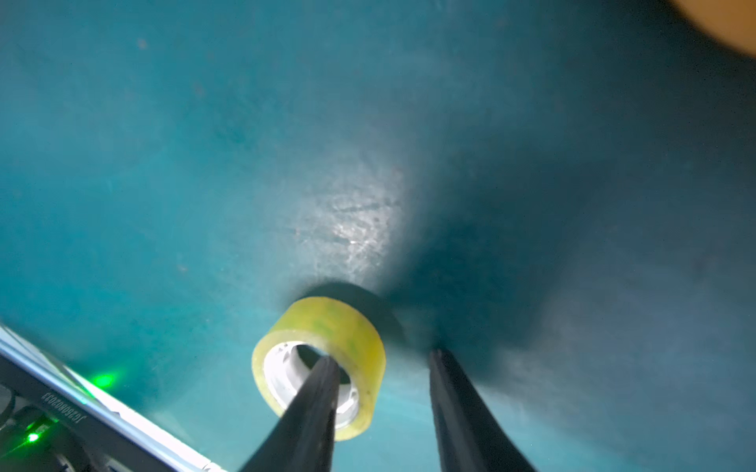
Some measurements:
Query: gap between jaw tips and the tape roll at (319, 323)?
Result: 31 mm.
